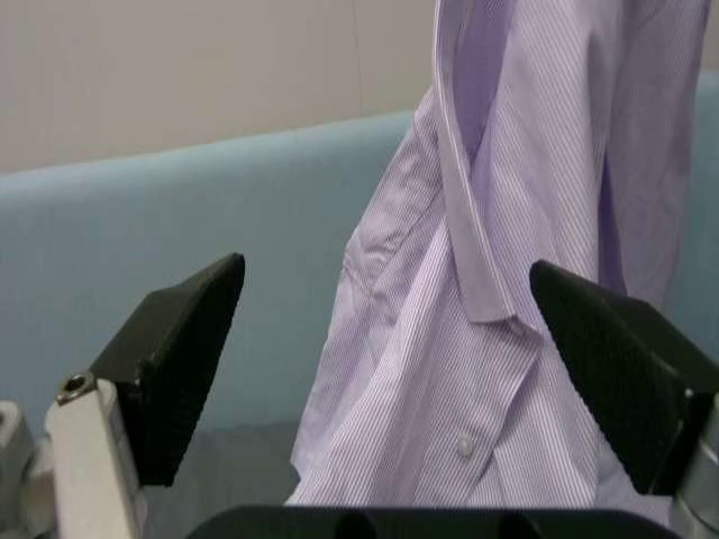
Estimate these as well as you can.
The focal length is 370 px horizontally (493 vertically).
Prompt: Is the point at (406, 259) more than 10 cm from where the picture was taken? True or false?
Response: True.

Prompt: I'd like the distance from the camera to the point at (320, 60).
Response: 70.7 cm.

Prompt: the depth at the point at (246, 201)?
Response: 59.3 cm.

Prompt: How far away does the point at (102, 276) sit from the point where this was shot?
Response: 61.2 cm.

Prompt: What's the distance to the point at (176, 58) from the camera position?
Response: 69.7 cm.

